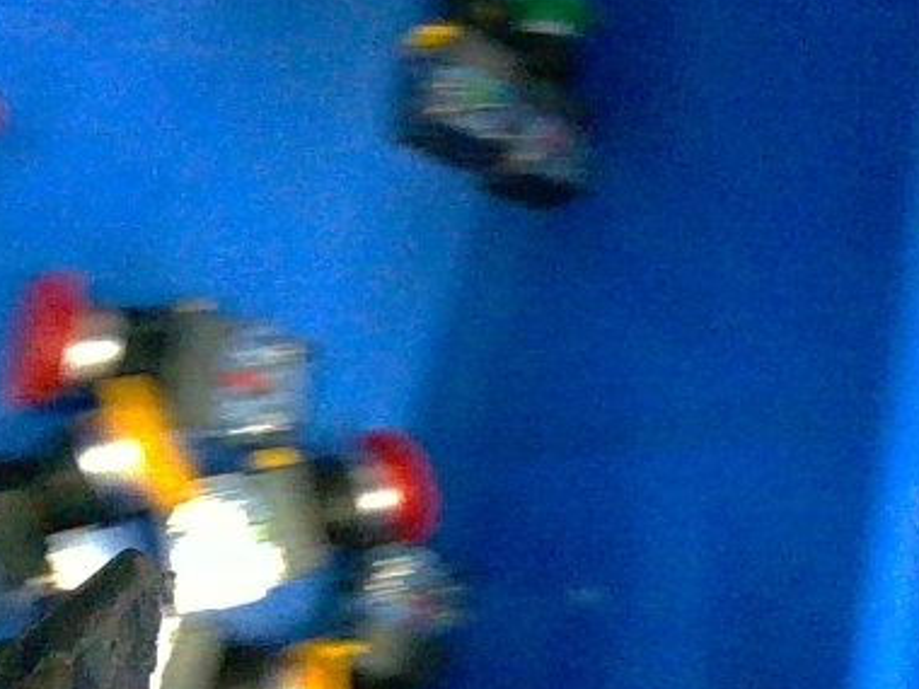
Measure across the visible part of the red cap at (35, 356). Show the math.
Physical size ≈ 3.8 cm
Endpoints: (20, 404), (64, 271)
Size in the image = sqrt((64 - 20)^2 + (404 - 271)^2) = 140 px
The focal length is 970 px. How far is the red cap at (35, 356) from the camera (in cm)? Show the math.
Depth = focal length * physical size / size in the image = 970 * 3.8 / 140 = 26.3 cm
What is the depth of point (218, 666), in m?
0.257
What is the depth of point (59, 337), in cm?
24.7
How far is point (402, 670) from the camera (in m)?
0.290
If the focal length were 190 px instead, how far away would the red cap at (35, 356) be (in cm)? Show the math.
Depth = focal length * physical size / size in the image = 190 * 3.8 / 140 = 5.2 cm
